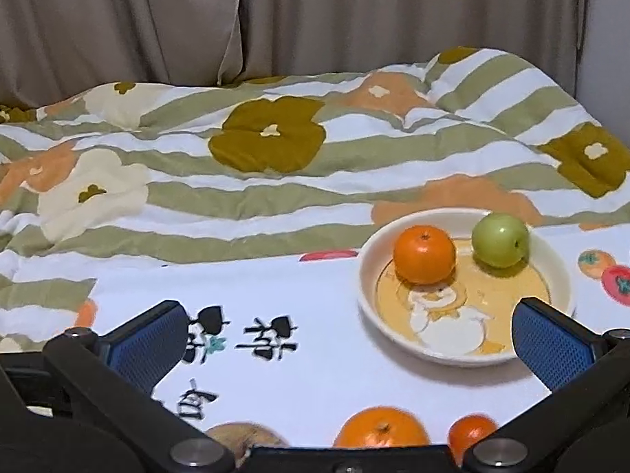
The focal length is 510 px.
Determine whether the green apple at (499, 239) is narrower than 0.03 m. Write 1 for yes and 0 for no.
0
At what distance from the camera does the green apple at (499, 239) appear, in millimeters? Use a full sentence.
The estimated depth of the green apple at (499, 239) from the camera is 460 mm.
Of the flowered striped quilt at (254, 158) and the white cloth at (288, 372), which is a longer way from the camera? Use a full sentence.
Of the flowered striped quilt at (254, 158) and the white cloth at (288, 372), the more distant from the viewpoint is the flowered striped quilt.
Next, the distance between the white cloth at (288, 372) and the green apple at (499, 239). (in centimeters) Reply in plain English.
Straight-line distance, the white cloth at (288, 372) to the green apple at (499, 239): 22.3 cm.
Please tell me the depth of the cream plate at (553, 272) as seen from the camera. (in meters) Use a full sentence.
The cream plate at (553, 272) appears at a camera distance of 0.451 m.
